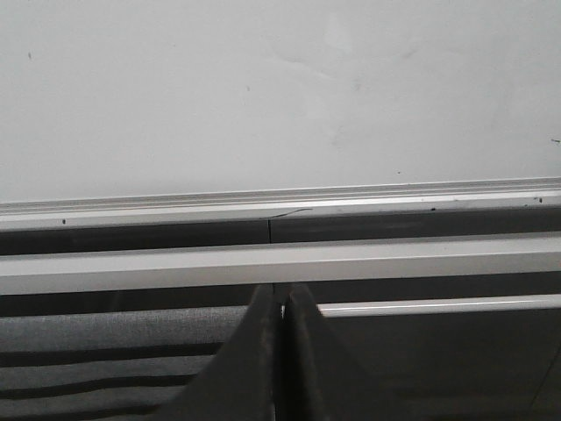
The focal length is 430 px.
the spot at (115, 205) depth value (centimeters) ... 26
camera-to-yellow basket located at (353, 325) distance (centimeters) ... Can't see any yellow basket
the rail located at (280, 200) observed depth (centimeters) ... 24
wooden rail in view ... No
